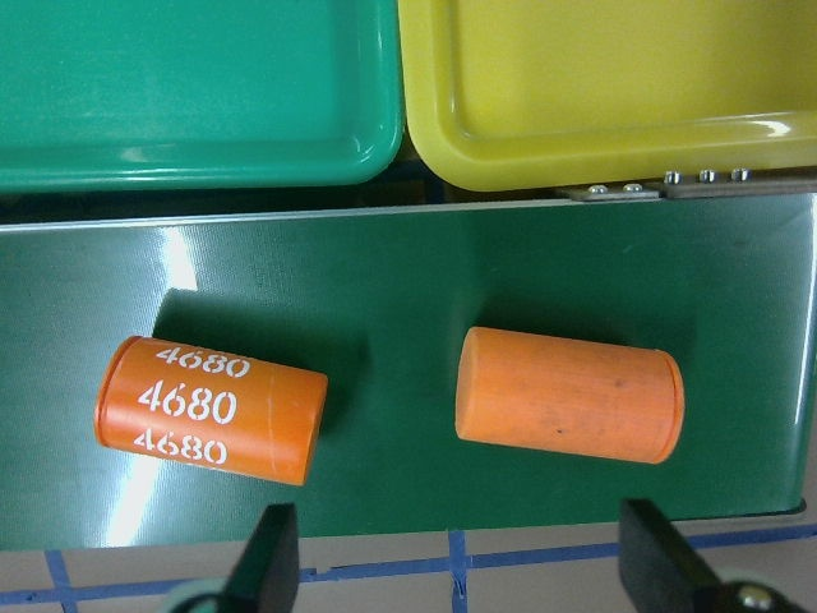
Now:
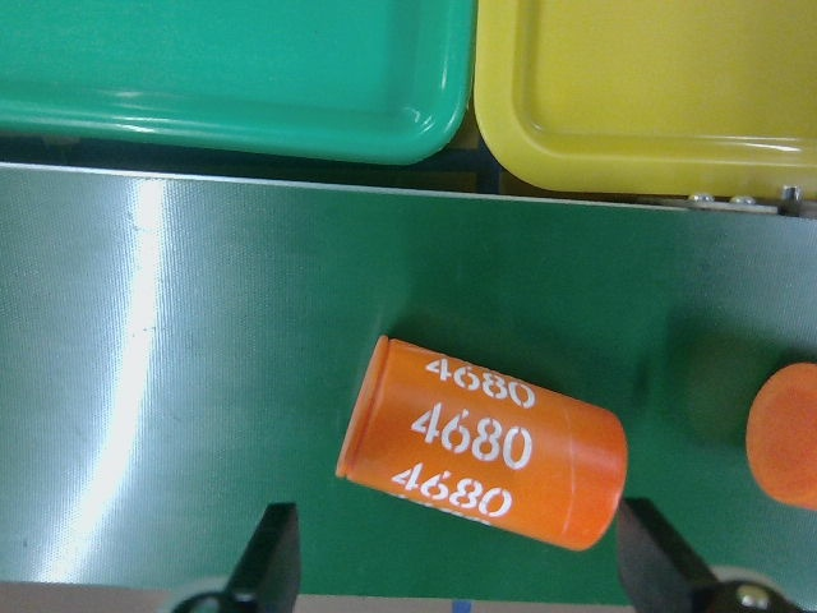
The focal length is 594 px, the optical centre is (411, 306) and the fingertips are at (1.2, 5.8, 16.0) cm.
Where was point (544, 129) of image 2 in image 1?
[475, 137]
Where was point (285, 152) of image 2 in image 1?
[257, 186]
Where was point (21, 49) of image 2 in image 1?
[33, 121]
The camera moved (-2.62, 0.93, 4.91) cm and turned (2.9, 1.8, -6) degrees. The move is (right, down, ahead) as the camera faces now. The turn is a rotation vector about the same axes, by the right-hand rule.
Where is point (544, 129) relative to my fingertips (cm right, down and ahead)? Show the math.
Same point in image 1: (475, 137)
Lens distortion: small
Corrected for the turn = (475, 137) rotated by (-2.9, -1.8, 6) degrees = (471, 176)
Shift in x = 471 − 544 = -73 px
Pixels from centre = 471 − 411 = 60 px
Depth = (focal length × move right − pixels from centre × move ahead) / shift = (594 × (-2.62) − 60 × 4.91) / (-73) = (-1556.28 − 294.6) / (-73) = -1850.88 / (-73) = 25.4 cm
Right of the camera = (x − centre x) × depth / focal length = (544 − 411) × 25.4 / 594 = 5.7 cm
Down from the camera = (y − centre y) × depth / focal length = (129 − 306) × 25.4 / 594 = -7.6 cm
Offset = (right, down, depth) − fingertips = (5.7, -7.6, 25.4) − (1.2, 5.8, 16.0) = (4.5, -13.4, 9.4) cm
Would the fingertips close on that exact spot? no
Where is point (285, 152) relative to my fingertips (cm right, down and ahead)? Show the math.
Same point in image 1: (257, 186)
Lens distortion: small
Corrected for the turn = (257, 186) rotated by (-2.9, -1.8, 6) degrees = (250, 200)
Shift in y = 200 − 152 = 48 px
Pixels from centre = 200 − 306 = -106 px
Depth = (focal length × move down − pixels from centre × move ahead) / shift = (594 × 0.93 − (-106) × 4.91) / 48 = (552.42 − (-520.46)) / 48 = 1072.88 / 48 = 22.4 cm
Right of the camera = (x − centre x) × depth / focal length = (285 − 411) × 22.4 / 594 = -4.8 cm
Down from the camera = (y − centre y) × depth / focal length = (152 − 306) × 22.4 / 594 = -5.8 cm
Offset = (right, down, depth) − fingertips = (-4.8, -5.8, 22.4) − (1.2, 5.8, 16.0) = (-6.0, -11.6, 6.4) cm
Would the fingertips close on that exact spot? no
